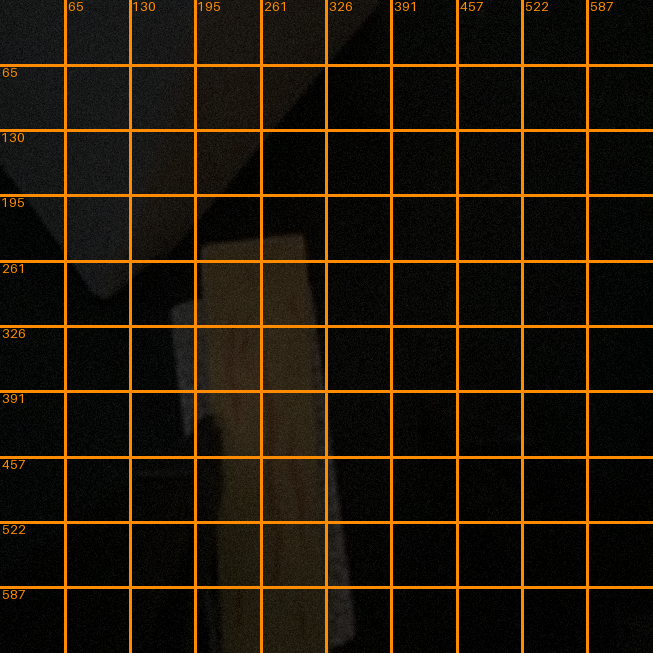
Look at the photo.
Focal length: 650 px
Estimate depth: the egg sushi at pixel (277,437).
Close to 14.1 cm.
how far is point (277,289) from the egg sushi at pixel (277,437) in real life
2.4 cm
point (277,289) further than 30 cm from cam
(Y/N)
N
